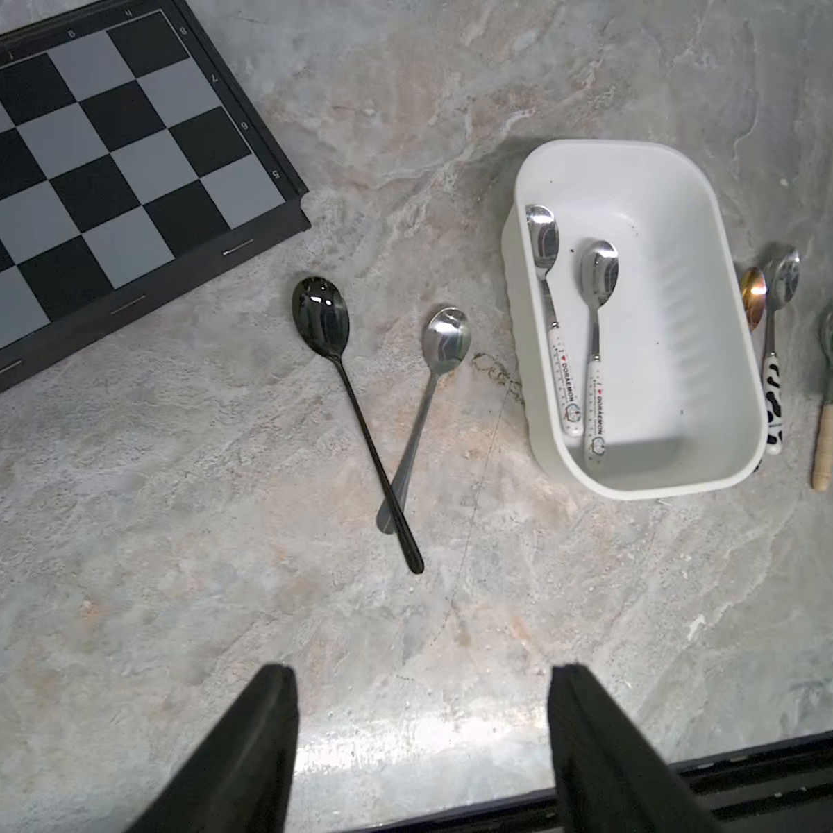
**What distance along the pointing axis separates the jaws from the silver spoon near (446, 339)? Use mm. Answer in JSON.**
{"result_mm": 264}

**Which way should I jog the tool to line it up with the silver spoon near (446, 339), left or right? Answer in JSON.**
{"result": "right"}

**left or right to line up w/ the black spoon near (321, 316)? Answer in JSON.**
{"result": "left"}

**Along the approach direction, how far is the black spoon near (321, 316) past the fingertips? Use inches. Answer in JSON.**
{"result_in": 10.3}

